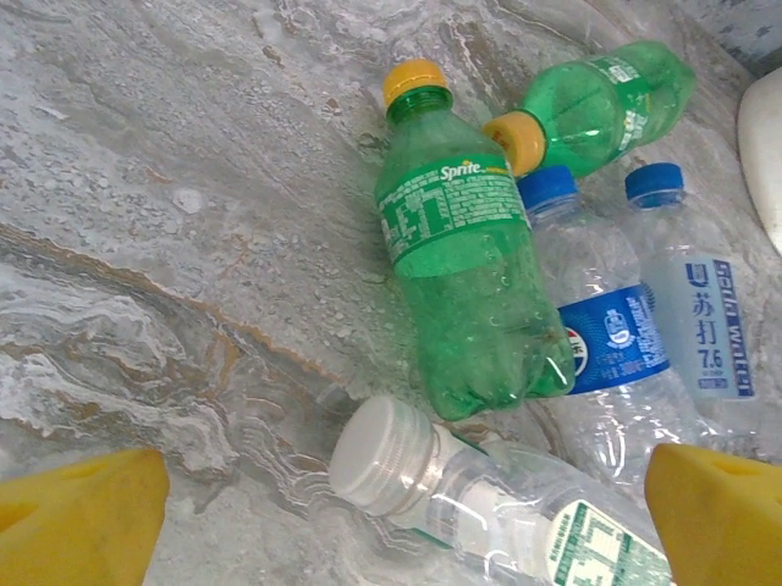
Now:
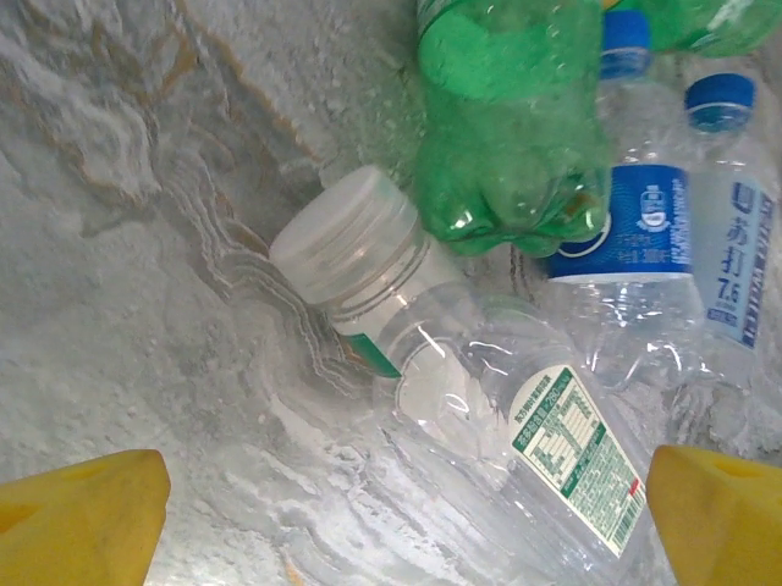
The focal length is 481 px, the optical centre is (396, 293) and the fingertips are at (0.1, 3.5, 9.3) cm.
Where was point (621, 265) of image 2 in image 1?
[606, 381]
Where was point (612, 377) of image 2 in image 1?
[630, 473]
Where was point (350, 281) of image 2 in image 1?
[396, 497]
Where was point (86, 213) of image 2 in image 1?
[194, 495]
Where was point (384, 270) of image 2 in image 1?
[419, 479]
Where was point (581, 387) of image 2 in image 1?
[597, 513]
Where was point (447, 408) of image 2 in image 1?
[495, 565]
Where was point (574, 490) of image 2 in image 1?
out of view
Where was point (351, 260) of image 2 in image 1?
[393, 482]
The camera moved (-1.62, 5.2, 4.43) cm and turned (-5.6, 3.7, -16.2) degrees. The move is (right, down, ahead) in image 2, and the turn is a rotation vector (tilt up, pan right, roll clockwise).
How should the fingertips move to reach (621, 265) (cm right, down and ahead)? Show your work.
Same point in image 1: (606, 381)
Lens distortion: small
Without the rotation = (606, 381) rotated by (5.6, -3.7, 16.2) degrees = (542, 380)
Disparity in y = 380 - 265 = 115 px
Pixels from centre = 380 - 293 = 87 px
Depth = (focal length * move down - pixels from centre * move ahead) / disparity = (481 * 5.2 - 87 * 4.43) / 115 = (2501.2 - 385.41) / 115 = 2115.79 / 115 = 18.4 cm
Right of the camera = (x - centre x) * depth / focal length = (621 - 396) * 18.4 / 481 = 8.6 cm
Down from the camera = (y - centre y) * depth / focal length = (265 - 293) * 18.4 / 481 = -1.1 cm
Offset = (right, down, depth) - fingertips = (8.6, -1.1, 18.4) - (0.1, 3.5, 9.3) = (8.5, -4.6, 9.1) cm
Is that point where the fingertips would close? no
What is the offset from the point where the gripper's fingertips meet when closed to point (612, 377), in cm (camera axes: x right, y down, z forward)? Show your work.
Same point in image 1: (630, 473)
Lens distortion: small
Without the rotation = (630, 473) rotated by (5.6, -3.7, 16.2) degrees = (537, 468)
Disparity in y = 468 - 377 = 91 px
Pixels from centre = 468 - 293 = 175 px
Depth = (focal length * move down - pixels from centre * move ahead) / disparity = (481 * 5.2 - 175 * 4.43) / 91 = (2501.2 - 775.25) / 91 = 1725.95 / 91 = 19.0 cm
Right of the camera = (x - centre x) * depth / focal length = (612 - 396) * 19.0 / 481 = 8.5 cm
Down from the camera = (y - centre y) * depth / focal length = (377 - 293) * 19.0 / 481 = 3.3 cm
Offset = (right, down, depth) - fingertips = (8.5, 3.3, 19.0) - (0.1, 3.5, 9.3) = (8.4, -0.2, 9.7) cm
Is that point where the fingertips would close? no
